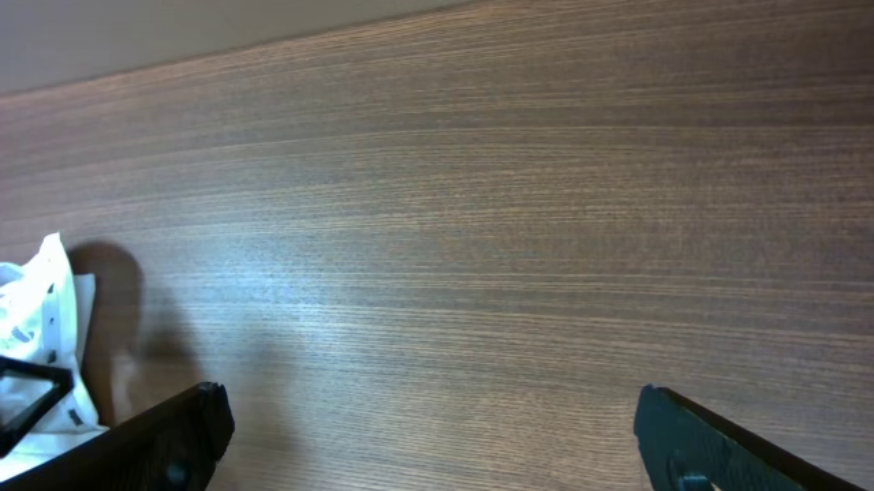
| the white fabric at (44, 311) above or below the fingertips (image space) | above |
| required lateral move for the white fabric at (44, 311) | left |
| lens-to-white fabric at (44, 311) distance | 0.37 metres |
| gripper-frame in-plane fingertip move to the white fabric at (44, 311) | left by 0.33 metres, down by 0.13 metres |
